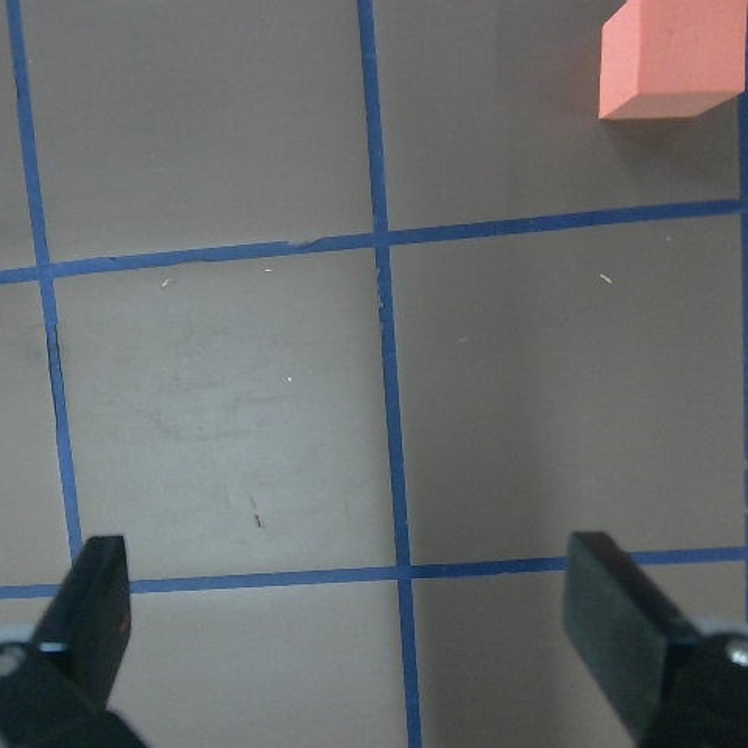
Relative to the gripper, is the orange block on the left? True or false? false
How much farther forward along the gripper's axis is the orange block than the fingertips in millimeters? Digits only. 298
how much up/down does the arm need to go, in the gripper frame, to face the orange block straight on
[millimeters] Digits only. Positive means down. -163
